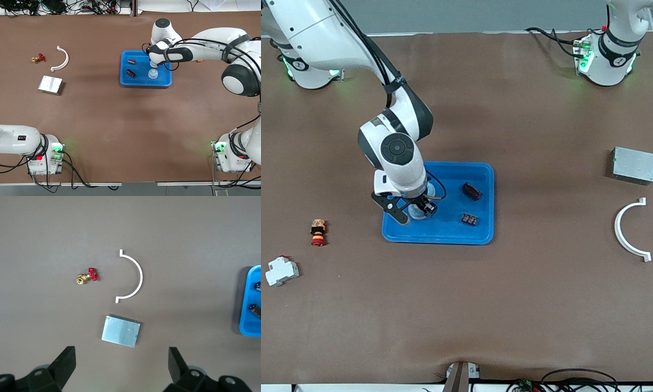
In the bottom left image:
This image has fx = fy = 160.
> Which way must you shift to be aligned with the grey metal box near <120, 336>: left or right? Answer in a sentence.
To bring the tool in line with the grey metal box near <120, 336>, nudge it left.
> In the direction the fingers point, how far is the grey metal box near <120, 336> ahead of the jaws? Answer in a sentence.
The remaining forward travel before the fingers are even with the grey metal box near <120, 336> is 426 mm.
